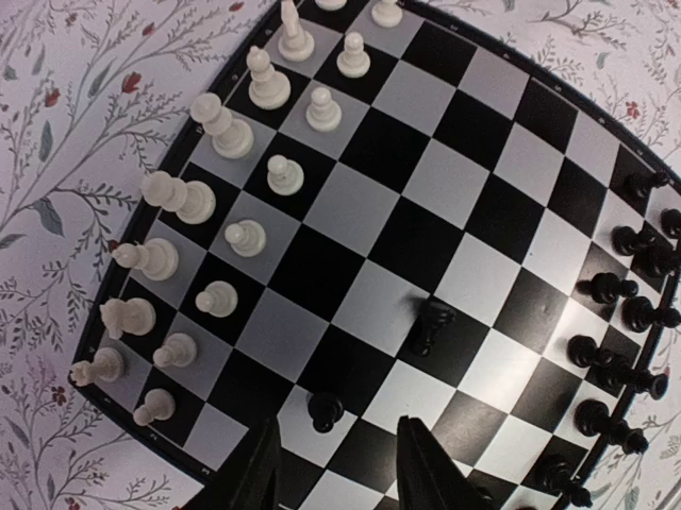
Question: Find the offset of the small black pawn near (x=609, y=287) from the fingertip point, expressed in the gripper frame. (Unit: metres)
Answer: Right 0.131 metres, up 0.010 metres, forward 0.058 metres.

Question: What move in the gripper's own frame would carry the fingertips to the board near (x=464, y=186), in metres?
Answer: Right 0.056 metres, up 0.046 metres, forward 0.090 metres.

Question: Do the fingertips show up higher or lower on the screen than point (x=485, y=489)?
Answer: Higher.

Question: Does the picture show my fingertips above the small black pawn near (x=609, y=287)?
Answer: No.

